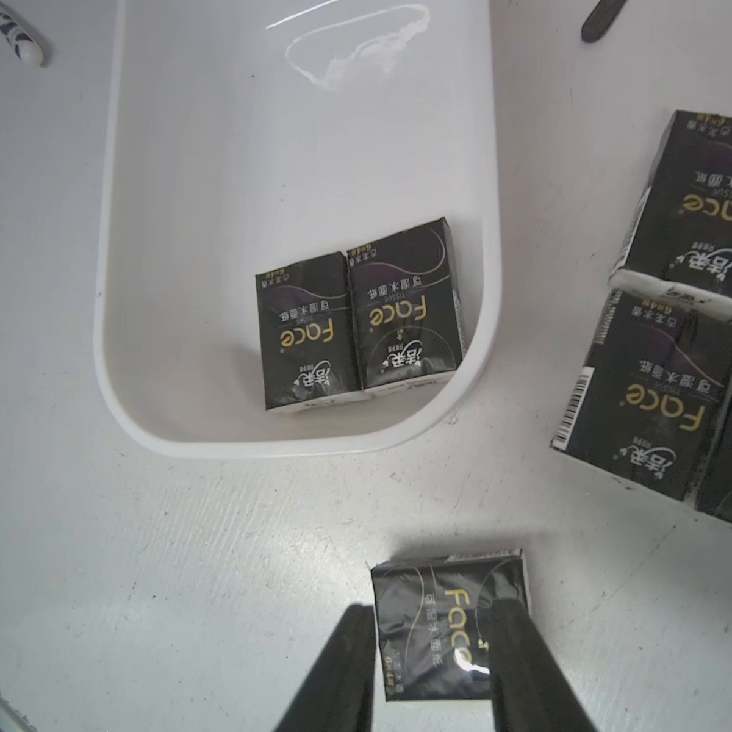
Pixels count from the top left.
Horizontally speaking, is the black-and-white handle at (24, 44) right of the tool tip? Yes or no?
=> No
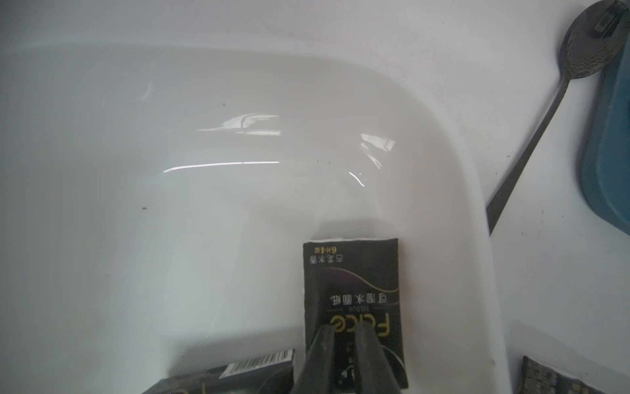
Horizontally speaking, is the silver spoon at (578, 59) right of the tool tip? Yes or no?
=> Yes
